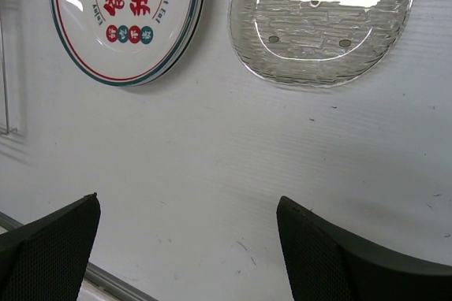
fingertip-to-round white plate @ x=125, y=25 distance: 0.271 meters.
